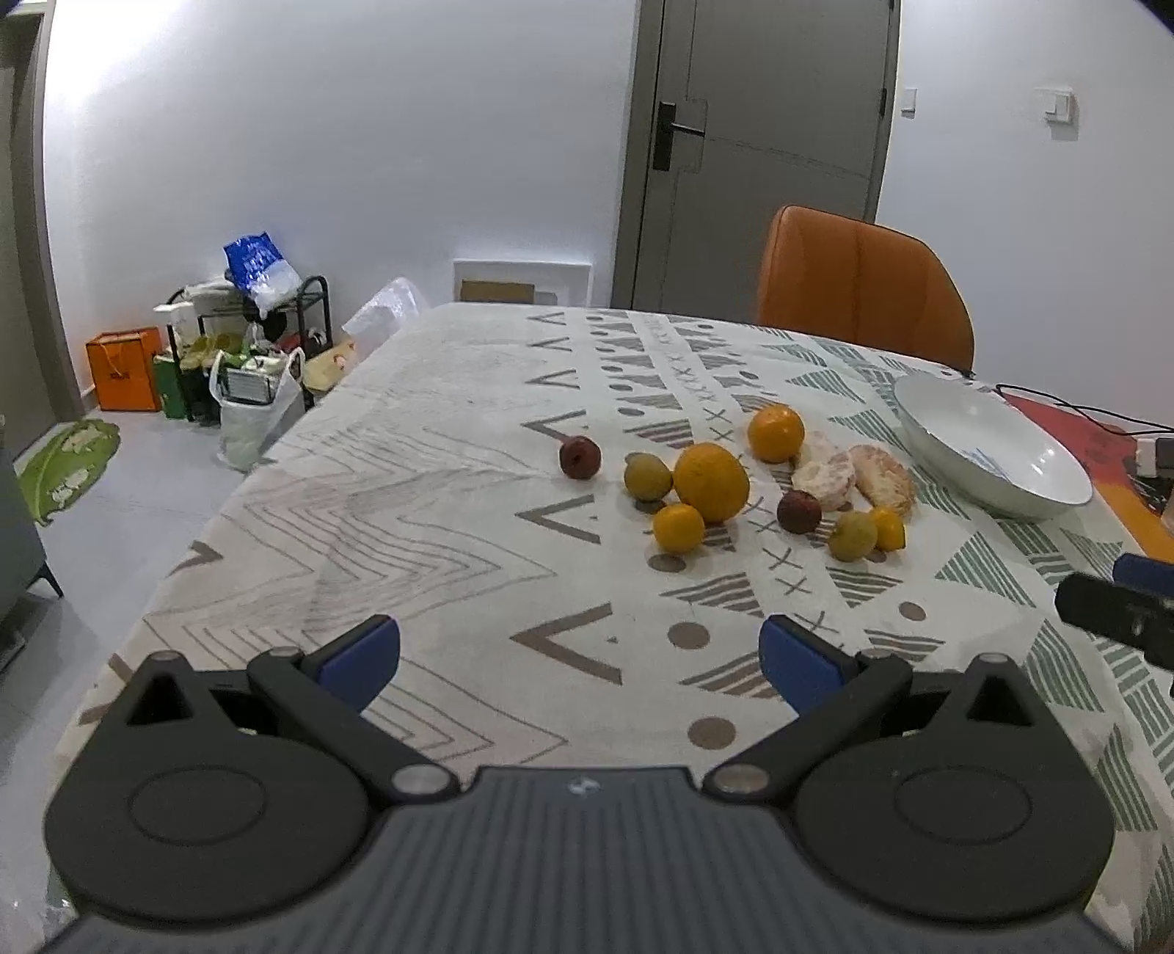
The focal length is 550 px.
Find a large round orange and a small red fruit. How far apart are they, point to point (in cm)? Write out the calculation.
Large round orange: at (711, 481), depth ≈ 27.6 cm
Small red fruit: at (580, 459), depth ≈ 31.1 cm
Difference across the image ≈ 6.8 cm
Depth difference = 31.1 - 27.6 = 3.5 cm
Total distance = √(difference across the image² + depth difference²) = √(6.8² + 3.5²) = 7.6 cm
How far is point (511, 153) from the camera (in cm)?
147.1
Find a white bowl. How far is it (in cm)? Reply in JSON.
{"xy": [963, 432], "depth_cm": 42.1}
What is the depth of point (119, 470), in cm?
146.1
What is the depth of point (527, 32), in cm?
123.4
